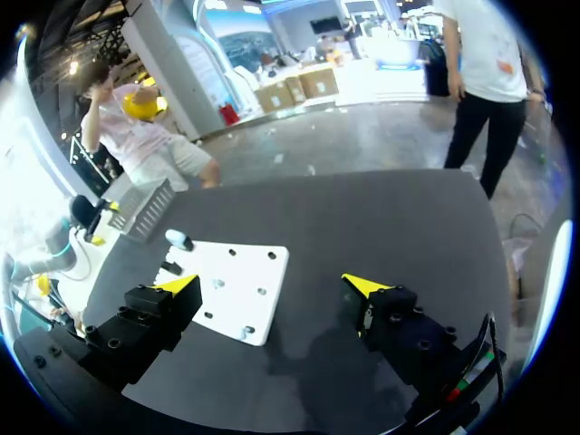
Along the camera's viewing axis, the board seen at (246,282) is 0.287 m out.
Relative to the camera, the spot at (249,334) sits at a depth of 0.227 m.
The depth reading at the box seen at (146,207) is 0.489 m.
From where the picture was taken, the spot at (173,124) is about 3.072 m away.
